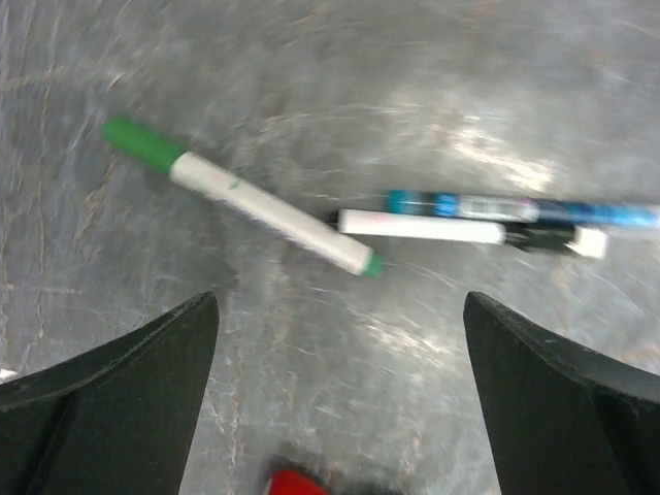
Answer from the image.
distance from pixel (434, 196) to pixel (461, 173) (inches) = 0.6
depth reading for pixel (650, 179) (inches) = 7.4
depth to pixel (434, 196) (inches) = 7.3
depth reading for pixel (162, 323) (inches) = 4.6
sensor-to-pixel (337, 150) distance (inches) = 7.3
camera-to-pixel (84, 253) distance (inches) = 7.7
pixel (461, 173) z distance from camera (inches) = 7.4
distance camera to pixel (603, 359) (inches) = 3.5
